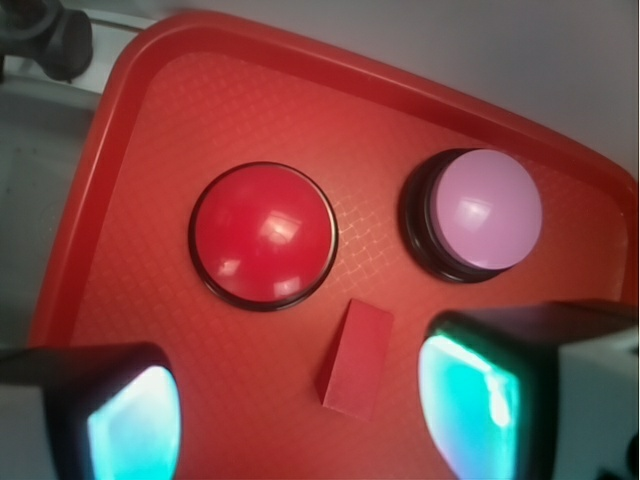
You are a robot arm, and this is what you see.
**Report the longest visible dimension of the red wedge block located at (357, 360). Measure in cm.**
6.2 cm

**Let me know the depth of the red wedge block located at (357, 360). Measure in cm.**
18.8 cm

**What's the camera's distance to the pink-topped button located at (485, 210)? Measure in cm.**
18.5 cm

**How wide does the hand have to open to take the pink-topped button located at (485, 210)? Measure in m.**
0.082 m

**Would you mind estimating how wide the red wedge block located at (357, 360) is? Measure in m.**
0.033 m

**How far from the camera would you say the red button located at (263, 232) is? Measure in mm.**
166 mm

